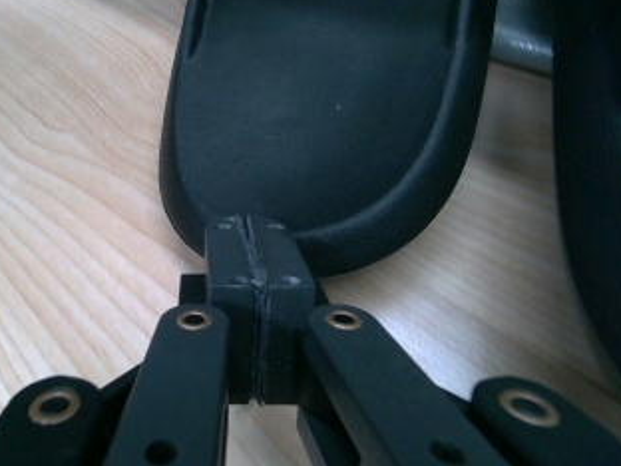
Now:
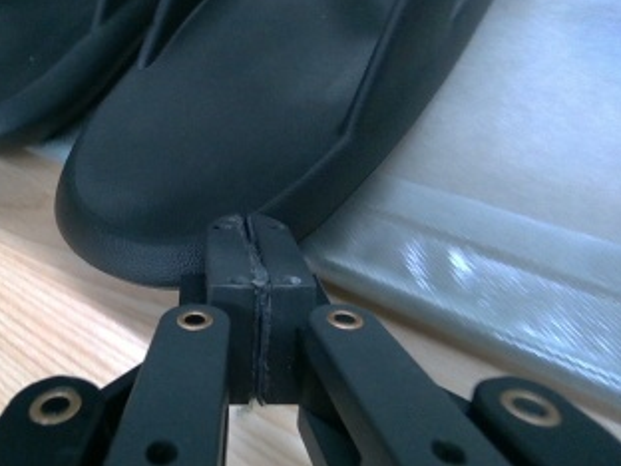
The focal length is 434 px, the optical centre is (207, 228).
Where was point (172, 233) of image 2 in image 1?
moved
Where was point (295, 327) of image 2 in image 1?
on the gripper
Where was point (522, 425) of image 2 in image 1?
on the gripper
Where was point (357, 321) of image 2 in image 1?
on the gripper
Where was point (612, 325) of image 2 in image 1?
out of view
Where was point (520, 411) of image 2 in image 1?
on the gripper
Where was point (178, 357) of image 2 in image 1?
on the gripper
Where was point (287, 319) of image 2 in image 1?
on the gripper
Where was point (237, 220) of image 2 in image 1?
on the gripper
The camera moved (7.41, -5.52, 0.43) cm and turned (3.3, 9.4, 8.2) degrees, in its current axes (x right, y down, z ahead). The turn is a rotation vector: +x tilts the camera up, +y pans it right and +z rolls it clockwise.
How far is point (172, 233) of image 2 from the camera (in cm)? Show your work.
In image 1: it moved, so can't triangulate
Estimated depth ≈ 11.3 cm
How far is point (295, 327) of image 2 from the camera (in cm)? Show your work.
In image 1: it moves with the camera, so can't triangulate
Estimated depth ≈ 7.8 cm
